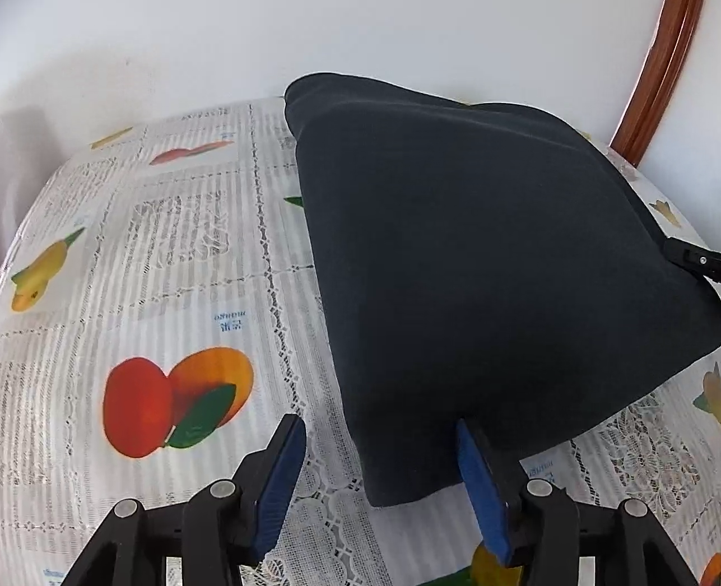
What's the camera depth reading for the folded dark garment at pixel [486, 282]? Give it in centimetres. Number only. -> 13.6
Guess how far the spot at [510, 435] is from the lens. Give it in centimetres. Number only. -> 11.2
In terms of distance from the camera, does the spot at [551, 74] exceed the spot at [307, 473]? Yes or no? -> yes
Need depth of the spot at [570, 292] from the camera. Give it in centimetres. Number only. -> 13.7
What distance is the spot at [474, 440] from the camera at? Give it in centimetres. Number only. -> 9.1
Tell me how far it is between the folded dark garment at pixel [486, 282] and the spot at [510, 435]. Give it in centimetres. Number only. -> 6.3
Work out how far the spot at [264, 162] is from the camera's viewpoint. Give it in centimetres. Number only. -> 27.1
